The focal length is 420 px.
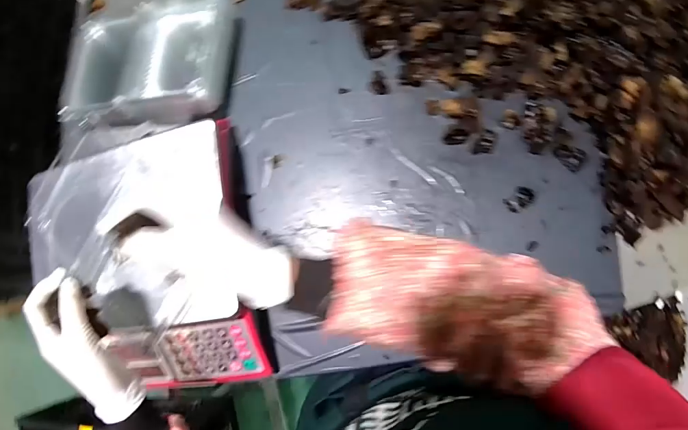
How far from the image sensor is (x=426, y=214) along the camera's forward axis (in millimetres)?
520

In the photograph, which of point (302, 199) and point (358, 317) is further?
point (302, 199)

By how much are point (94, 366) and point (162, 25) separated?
0.473 metres

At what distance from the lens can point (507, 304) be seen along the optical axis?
0.934ft

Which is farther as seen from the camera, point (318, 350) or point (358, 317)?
point (318, 350)

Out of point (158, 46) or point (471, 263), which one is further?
point (158, 46)

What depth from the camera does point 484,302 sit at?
28.8cm

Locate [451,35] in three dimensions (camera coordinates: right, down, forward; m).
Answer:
(0.144, -0.246, 0.521)

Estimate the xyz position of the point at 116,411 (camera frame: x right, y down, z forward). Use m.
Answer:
(-0.197, 0.167, 0.292)

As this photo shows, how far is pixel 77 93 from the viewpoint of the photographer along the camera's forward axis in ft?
1.708

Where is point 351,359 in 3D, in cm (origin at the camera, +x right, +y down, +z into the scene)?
(0.9, 18.2, 50.9)

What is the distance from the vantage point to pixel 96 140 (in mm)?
443

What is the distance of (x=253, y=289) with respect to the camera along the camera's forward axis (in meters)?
0.293

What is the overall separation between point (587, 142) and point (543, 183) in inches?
3.91

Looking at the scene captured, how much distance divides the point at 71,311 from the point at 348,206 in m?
0.347

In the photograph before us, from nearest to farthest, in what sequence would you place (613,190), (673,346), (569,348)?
(569,348) < (613,190) < (673,346)

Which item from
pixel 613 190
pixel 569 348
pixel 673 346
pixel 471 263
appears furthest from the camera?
pixel 673 346

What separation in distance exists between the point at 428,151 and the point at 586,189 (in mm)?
231

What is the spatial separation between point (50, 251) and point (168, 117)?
23.9 cm

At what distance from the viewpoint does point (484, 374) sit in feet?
0.961

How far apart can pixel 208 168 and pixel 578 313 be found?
0.378 meters

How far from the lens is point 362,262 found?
29.0 cm

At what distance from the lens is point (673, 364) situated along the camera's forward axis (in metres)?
0.816
